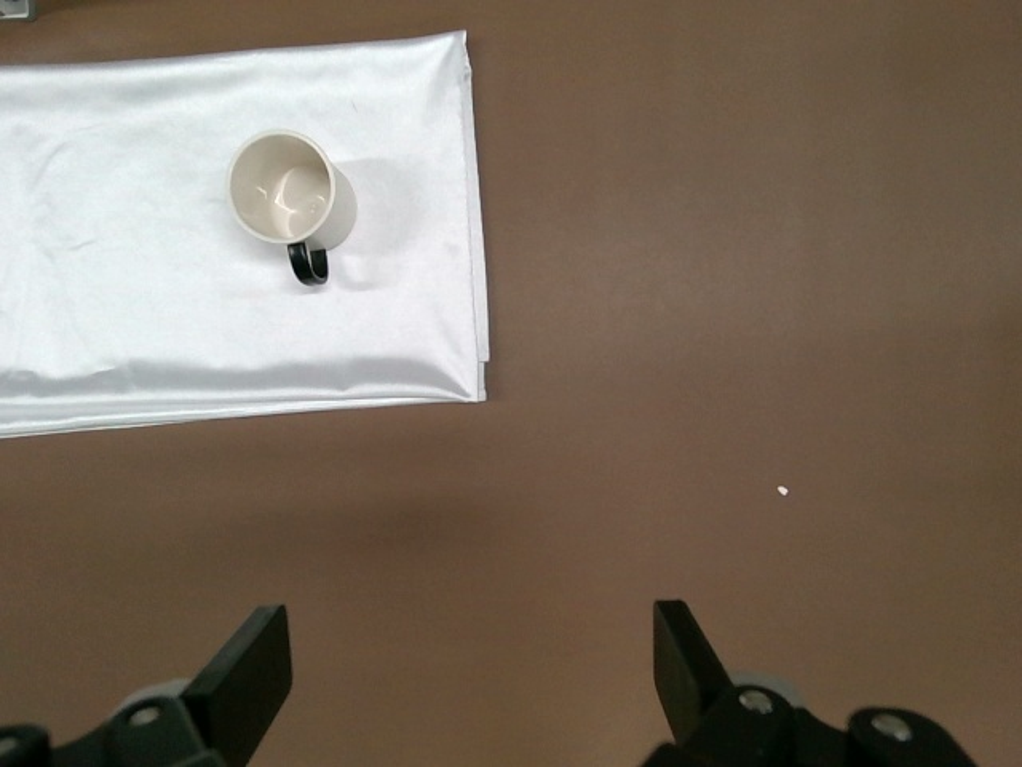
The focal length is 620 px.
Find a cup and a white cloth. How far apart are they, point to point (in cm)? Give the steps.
Cup: pixel (293, 200), depth ~ 60.4 cm
White cloth: pixel (147, 312), depth ~ 61.1 cm
Gap across the image ~ 18.4 cm
Depth gap = 61.1 - 60.4 = 0.7 cm
Straight-line distance = sqrt(gap across the image**2 + depth gap**2) = sqrt(18.4**2 + 0.7**2) = 18.4 cm
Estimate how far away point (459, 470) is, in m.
0.61
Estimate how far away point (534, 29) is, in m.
0.59
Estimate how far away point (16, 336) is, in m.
0.61
